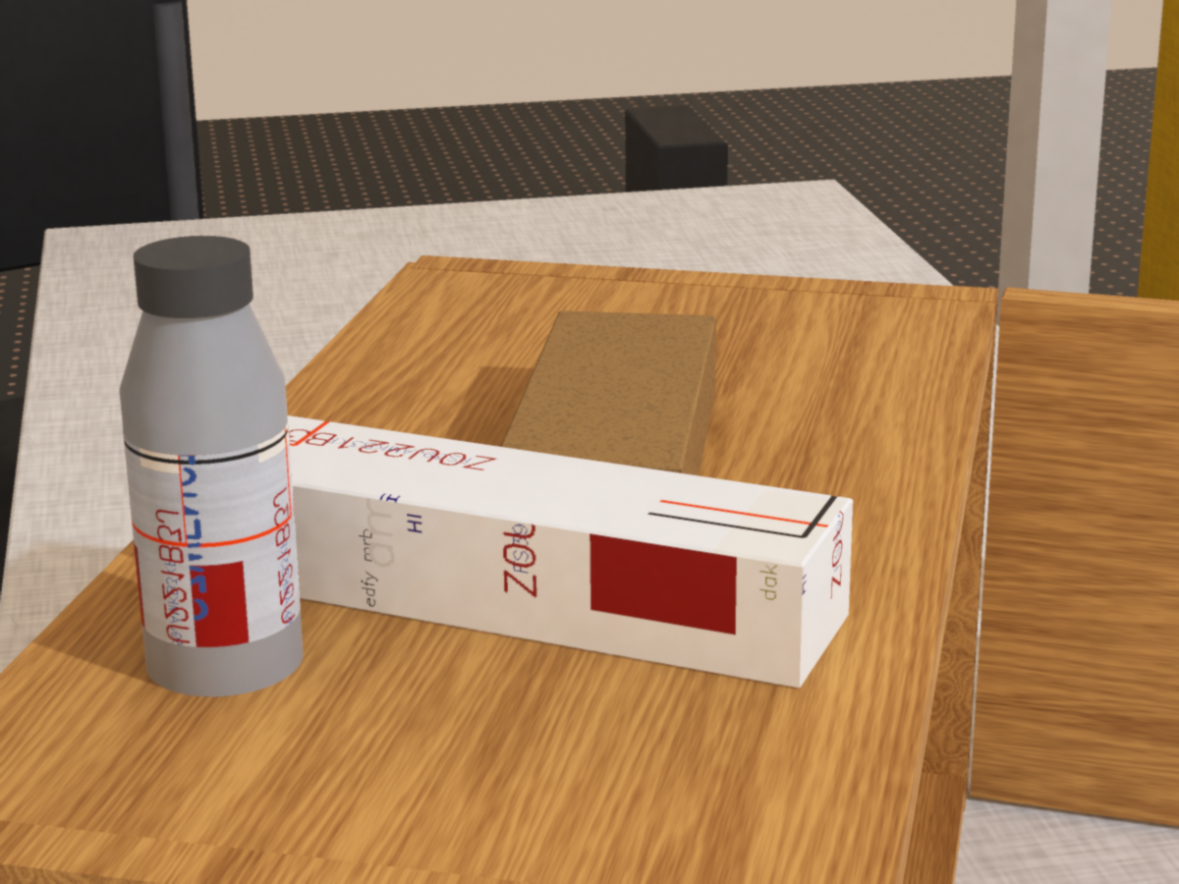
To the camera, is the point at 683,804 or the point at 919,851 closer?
the point at 683,804

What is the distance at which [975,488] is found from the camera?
3.059 ft

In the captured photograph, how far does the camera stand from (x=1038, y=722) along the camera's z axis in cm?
97.4

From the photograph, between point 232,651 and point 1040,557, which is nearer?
point 232,651

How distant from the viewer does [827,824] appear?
53.6cm

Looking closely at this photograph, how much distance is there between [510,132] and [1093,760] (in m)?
4.052

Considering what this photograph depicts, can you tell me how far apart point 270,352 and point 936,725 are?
1.583 ft

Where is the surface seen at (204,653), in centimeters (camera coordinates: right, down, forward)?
(-10.3, 5.7, 59.4)

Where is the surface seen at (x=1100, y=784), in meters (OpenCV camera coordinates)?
(0.226, 0.151, 0.976)

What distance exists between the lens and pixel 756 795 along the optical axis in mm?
549

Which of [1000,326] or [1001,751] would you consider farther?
[1001,751]

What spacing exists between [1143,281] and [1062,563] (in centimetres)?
279.1

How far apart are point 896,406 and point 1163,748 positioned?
0.858 ft

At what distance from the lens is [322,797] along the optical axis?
0.550 meters

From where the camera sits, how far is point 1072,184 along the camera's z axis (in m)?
2.326

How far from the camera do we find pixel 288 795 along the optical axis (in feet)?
1.808

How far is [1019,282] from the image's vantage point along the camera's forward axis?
2385mm
